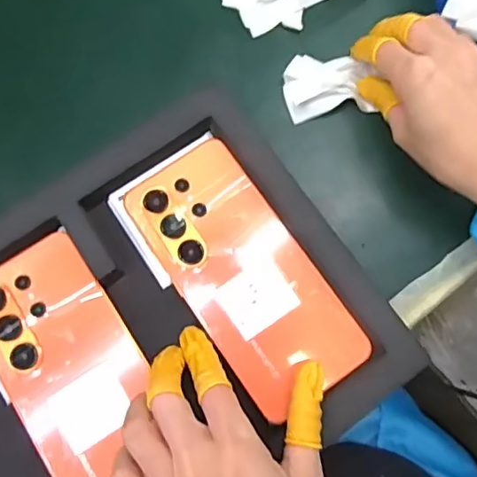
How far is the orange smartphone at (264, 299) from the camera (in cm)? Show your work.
Edge pixels: (170, 163), (331, 387)
Actual size parallel to the image plane ≈ 17.2 cm
Size in pixels = √((331 − 170)² + (387 − 163)²) = 276 px
Focal length ≈ 540 px
Depth = focal length × actual size / size in pixels = 540 × 17.2 / 276 = 33.7 cm
